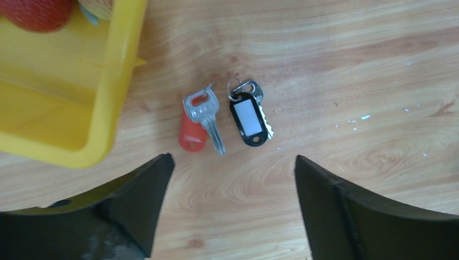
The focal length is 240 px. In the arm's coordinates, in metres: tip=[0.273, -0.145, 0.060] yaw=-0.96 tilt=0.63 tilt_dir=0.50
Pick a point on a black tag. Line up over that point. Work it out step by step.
Black tag: pixel (249, 117)
Where the gripper would land: (226, 136)
Error right in the picture ≈ 0.018 m
Error up in the picture ≈ 0.018 m
Picture right, in the arm's axes = (cos(yaw), sin(yaw)) = (cos(-0.96), sin(-0.96)) = (0.574, -0.819)
Picture up, in the arm's axes = (-sin(yaw), cos(yaw)) = (0.819, 0.574)
Move = error right × picture right + error up × picture up = 0.018 × (0.574, -0.819) + 0.018 × (0.819, 0.574) = (0.025, -0.004) m
Goal = tip + move = (0.273, -0.145) + (0.025, -0.004) = (0.298, -0.149) m
Length of the move = √(0.025² + (-0.004)²) = 0.025 m
Lined up to begin with (within 0.02 m)? 0.025 ≥ 0.02, so no
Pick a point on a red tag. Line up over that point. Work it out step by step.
Red tag: pixel (194, 132)
Where the gripper would land: (226, 136)
Error right in the picture ≈ -0.025 m
Error up in the picture ≈ 0.011 m
Picture right, in the arm's axes = (cos(yaw), sin(yaw)) = (cos(-0.96), sin(-0.96)) = (0.574, -0.819)
Picture up, in the arm's axes = (-sin(yaw), cos(yaw)) = (0.819, 0.574)
Move = error right × picture right + error up × picture up = -0.025 × (0.574, -0.819) + 0.011 × (0.819, 0.574) = (-0.005, 0.027) m
Goal = tip + move = (0.273, -0.145) + (-0.005, 0.027) = (0.268, -0.118) m
Length of the move = √((-0.005)² + 0.027²) = 0.027 m
Lined up to begin with (within 0.02 m)? 0.027 ≥ 0.02, so no
